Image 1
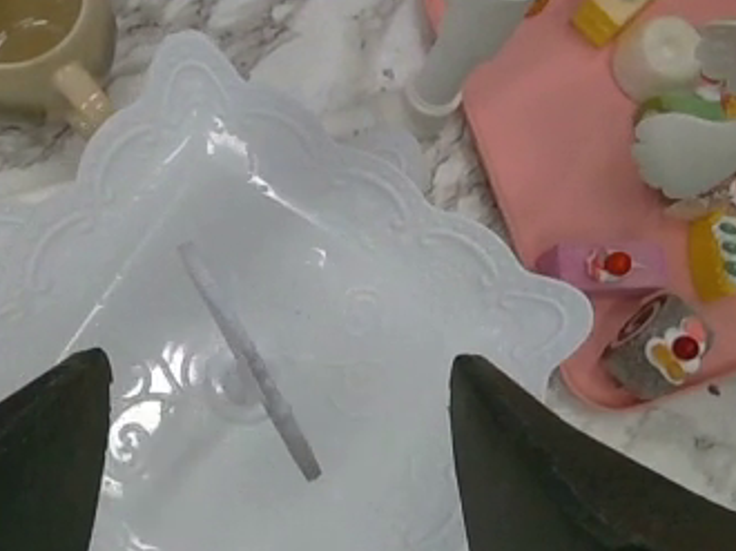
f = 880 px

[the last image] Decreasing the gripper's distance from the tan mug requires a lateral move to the left.
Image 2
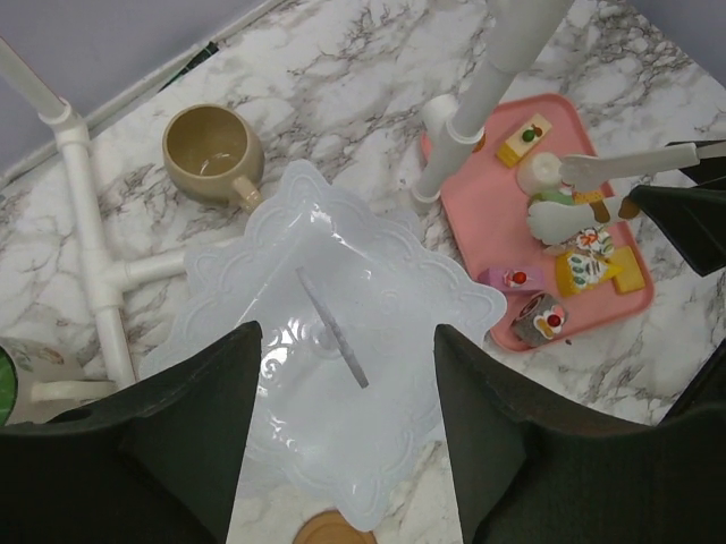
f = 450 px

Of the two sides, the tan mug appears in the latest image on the left.
